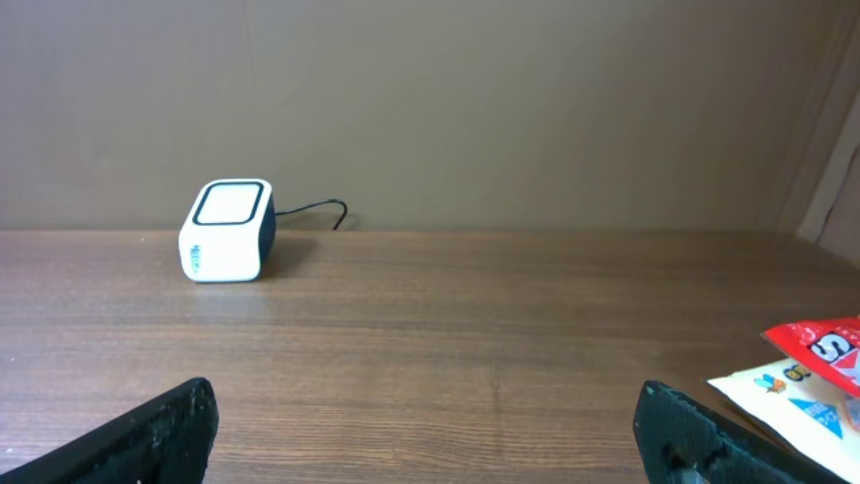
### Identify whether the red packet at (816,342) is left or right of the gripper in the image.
right

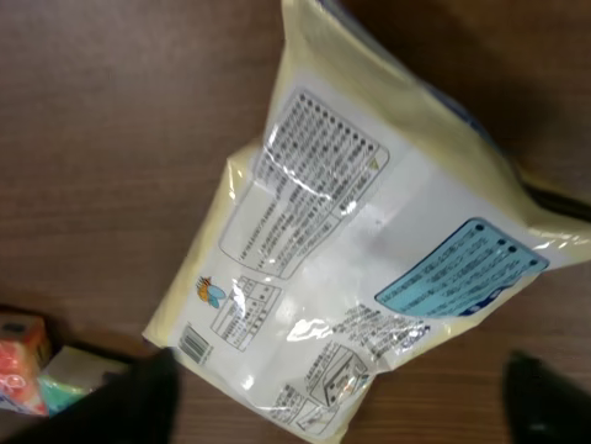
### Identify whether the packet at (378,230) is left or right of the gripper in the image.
right

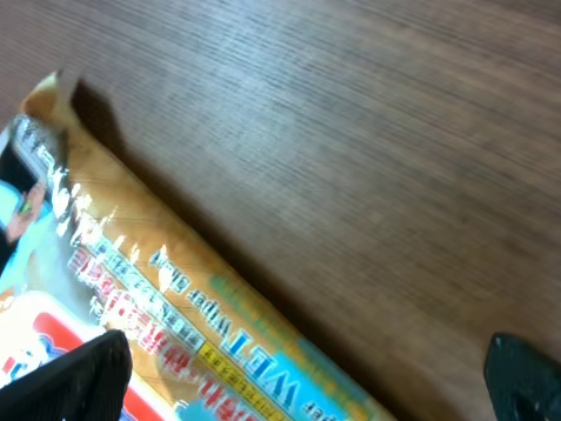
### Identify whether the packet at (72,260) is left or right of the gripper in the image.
left

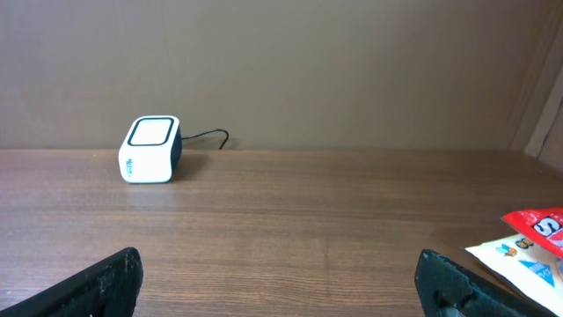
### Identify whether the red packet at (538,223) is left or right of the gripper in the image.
right

